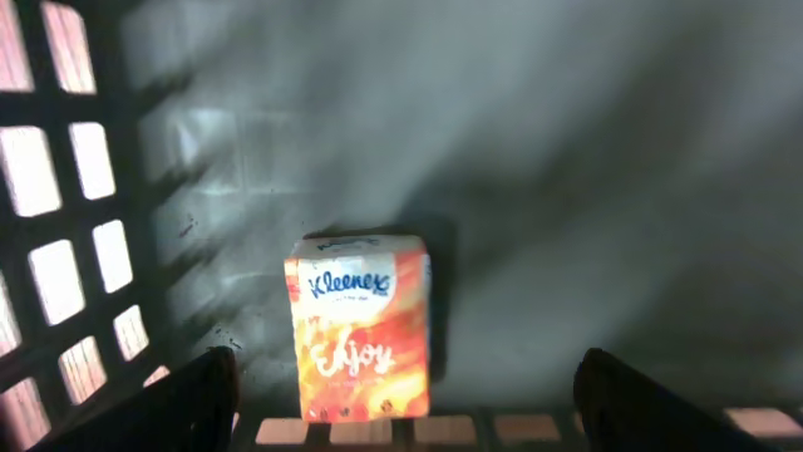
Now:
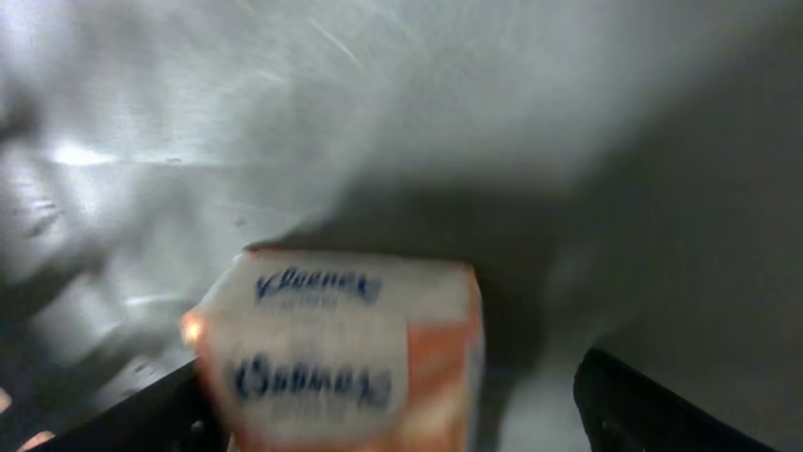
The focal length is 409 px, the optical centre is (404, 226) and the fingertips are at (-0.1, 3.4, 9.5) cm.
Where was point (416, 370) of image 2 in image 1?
[397, 273]
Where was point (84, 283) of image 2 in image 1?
[199, 268]
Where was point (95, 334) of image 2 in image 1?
[199, 303]
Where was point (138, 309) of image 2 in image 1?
[229, 284]
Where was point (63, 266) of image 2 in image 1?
[191, 256]
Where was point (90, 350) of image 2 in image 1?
[193, 315]
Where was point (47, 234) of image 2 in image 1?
[188, 235]
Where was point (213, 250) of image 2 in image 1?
[284, 240]
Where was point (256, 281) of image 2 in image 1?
[316, 246]
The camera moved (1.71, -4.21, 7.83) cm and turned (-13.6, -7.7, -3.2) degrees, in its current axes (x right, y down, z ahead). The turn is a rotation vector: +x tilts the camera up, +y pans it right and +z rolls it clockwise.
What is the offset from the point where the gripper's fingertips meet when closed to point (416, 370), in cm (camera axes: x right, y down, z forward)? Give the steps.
Same point in image 1: (397, 273)
Lens distortion: small
Corrected for the turn = (397, 273) rotated by (13.6, 7.7, 3.2) degrees = (453, 176)
Disparity in y = 176 - 370 = -194 px
Pixels from centre = 176 - 226 = -50 px
Depth = (focal length * move down - pixels from centre * move ahead) / disparity = (409 * (-4.21) - (-50) * 7.83) / (-194) = (-1721.89 - (-391.5)) / (-194) = -1330.39 / (-194) = 6.9 cm
Right of the camera = (x - centre x) * depth / focal length = (416 - 404) * 6.9 / 409 = 0.2 cm
Down from the camera = (y - centre y) * depth / focal length = (370 - 226) * 6.9 / 409 = 2.4 cm
Offset = (right, down, depth) - fingertips = (0.2, 2.4, 6.9) - (-0.1, 3.4, 9.5) = (0.3, -1.0, -2.6) cm
Is that point where the fingertips would close? no
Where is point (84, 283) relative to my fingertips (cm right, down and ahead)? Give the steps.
Same point in image 1: (199, 268)
Lens distortion: small
Corrected for the turn = (199, 268) rotated by (13.6, 7.7, 3.2) degrees = (264, 161)
Disparity in x = 264 - 84 = 180 px
Pixels from centre = 264 - 404 = -140 px
Depth = (focal length * move right - pixels from centre * move ahead) / disparity = (409 * 1.71 - (-140) * 7.83) / 180 = (699.39 - (-1096.2)) / 180 = 1795.59 / 180 = 10.0 cm
Right of the camera = (x - centre x) * depth / focal length = (84 - 404) * 10.0 / 409 = -7.8 cm
Down from the camera = (y - centre y) * depth / focal length = (283 - 226) * 10.0 / 409 = 1.4 cm
Offset = (right, down, depth) - fingertips = (-7.8, 1.4, 10.0) - (-0.1, 3.4, 9.5) = (-7.7, -2.0, 0.5) cm
Is that point where the fingertips would close? no
